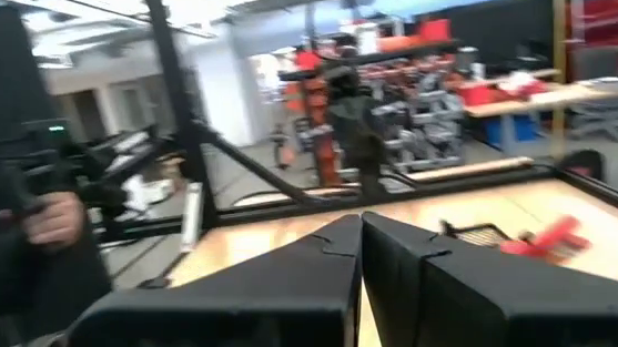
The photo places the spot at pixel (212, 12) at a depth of 4.16m.
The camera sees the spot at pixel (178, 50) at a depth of 0.72m.
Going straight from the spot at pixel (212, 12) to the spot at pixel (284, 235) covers 4.16m.
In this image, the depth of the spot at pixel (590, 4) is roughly 3.32m.
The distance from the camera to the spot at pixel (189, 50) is 4.41m.
